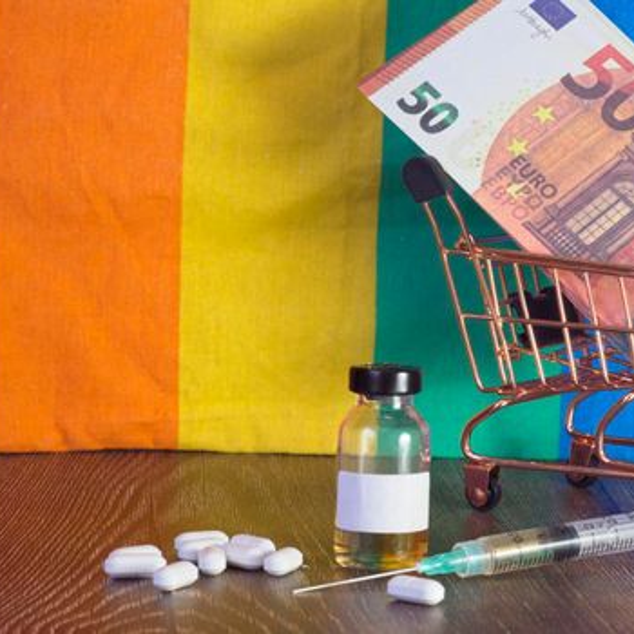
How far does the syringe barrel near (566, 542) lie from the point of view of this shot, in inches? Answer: 24.0 inches
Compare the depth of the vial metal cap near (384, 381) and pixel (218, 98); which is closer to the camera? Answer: the vial metal cap near (384, 381)
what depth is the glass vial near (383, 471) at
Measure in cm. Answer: 60.2 centimetres
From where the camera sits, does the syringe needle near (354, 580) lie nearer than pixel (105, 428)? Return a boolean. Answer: true
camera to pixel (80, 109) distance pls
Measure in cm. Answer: 74.7 centimetres
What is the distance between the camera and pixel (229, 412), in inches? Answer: 30.3 inches
